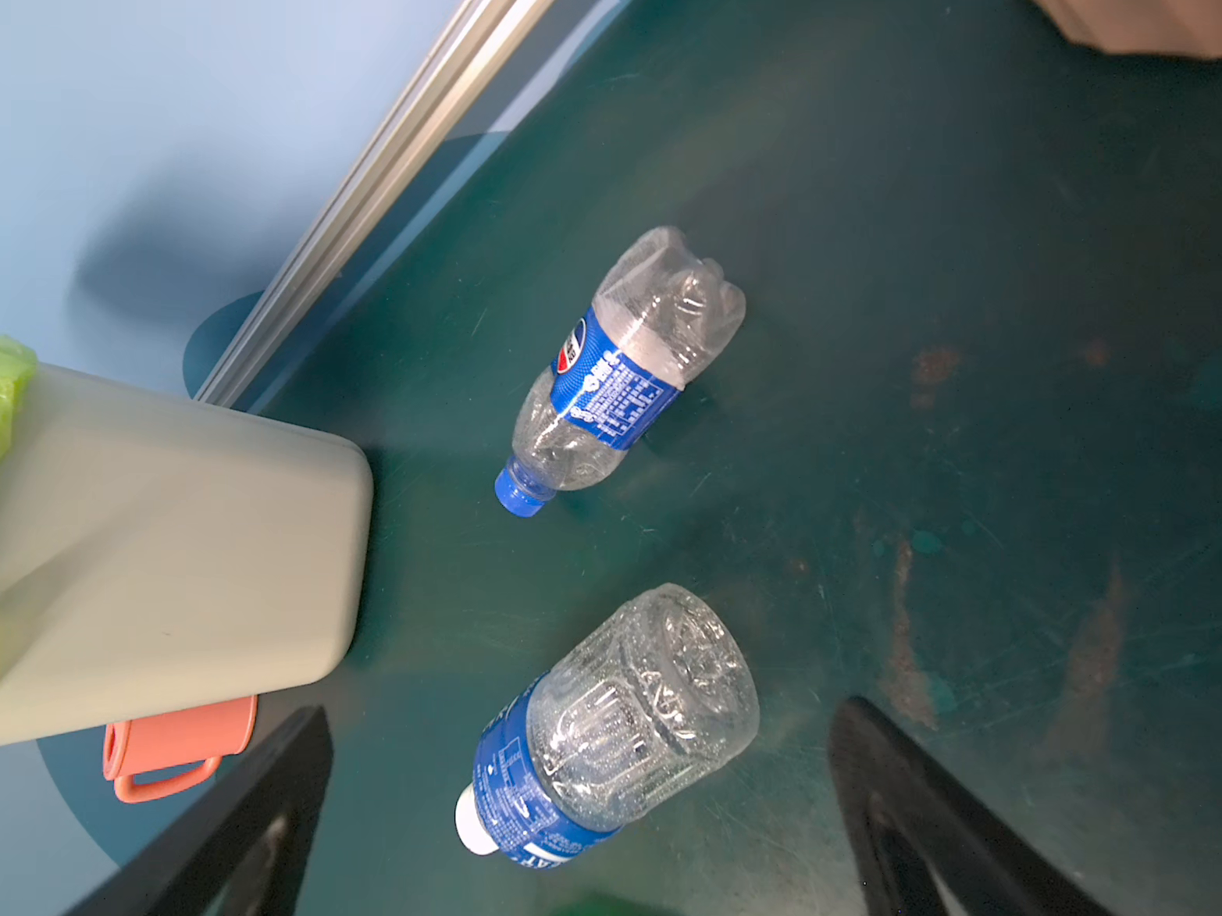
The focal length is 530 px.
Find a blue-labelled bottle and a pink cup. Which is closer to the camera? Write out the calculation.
Blue-labelled bottle: pixel (662, 320), depth ≈ 22.1 cm
Pink cup: pixel (204, 733), depth ≈ 55.7 cm
Depths: 22.1 < 55.7
Answer: blue-labelled bottle
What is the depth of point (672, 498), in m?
0.259
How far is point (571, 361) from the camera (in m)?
0.243
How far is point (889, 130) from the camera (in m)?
0.217
